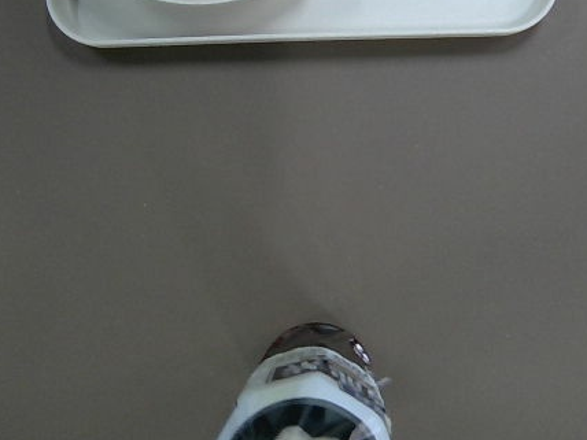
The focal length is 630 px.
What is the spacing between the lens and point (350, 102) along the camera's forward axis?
0.379 m

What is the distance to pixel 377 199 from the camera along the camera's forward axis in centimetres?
37.4

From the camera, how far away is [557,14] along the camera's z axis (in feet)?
1.225

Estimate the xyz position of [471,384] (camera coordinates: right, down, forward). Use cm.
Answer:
(10.2, 9.4, 36.4)

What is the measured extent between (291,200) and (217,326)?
85 millimetres

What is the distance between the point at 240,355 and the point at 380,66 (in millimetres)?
191

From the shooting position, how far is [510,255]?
367 mm

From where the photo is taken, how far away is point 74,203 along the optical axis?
38.6 cm

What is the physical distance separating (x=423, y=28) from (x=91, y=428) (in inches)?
12.05

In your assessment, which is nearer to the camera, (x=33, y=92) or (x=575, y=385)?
(x=575, y=385)

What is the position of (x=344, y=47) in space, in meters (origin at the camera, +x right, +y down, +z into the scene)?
(0.031, -0.105, 0.381)

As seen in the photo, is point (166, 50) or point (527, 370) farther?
point (166, 50)

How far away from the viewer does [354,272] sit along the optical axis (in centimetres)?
37.2

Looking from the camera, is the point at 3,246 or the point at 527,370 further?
the point at 3,246

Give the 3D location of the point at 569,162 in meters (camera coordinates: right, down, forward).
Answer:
(0.164, -0.034, 0.368)

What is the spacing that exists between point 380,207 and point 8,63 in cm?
24.5

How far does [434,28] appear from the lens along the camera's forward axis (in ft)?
1.233

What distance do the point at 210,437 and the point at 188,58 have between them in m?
0.225

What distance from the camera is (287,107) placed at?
38.1 cm

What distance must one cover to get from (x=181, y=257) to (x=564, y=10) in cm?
27.5

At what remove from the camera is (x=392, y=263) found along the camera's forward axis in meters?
0.371
